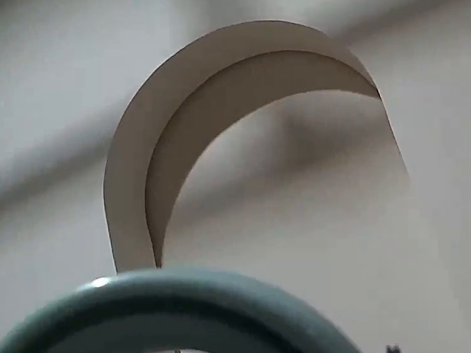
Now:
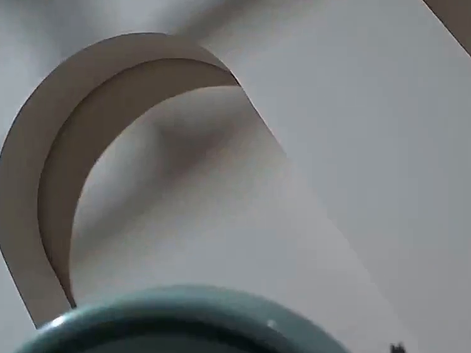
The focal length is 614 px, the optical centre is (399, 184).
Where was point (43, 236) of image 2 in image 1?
[147, 198]
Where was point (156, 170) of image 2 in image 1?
[274, 160]
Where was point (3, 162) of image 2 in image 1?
[126, 116]
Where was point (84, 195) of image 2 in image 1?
[196, 168]
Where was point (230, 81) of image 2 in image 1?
[370, 91]
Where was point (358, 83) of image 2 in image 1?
out of view
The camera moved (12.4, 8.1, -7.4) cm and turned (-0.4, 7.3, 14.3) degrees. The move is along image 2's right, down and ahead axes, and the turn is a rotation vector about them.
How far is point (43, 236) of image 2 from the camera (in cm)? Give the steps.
Same point in image 1: (147, 198)
Lens distortion: too large to triangulate
Estimated depth ≈ 179.2 cm
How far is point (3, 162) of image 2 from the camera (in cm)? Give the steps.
Same point in image 1: (126, 116)
Lens distortion: too large to triangulate
Estimated depth ≈ 166.6 cm
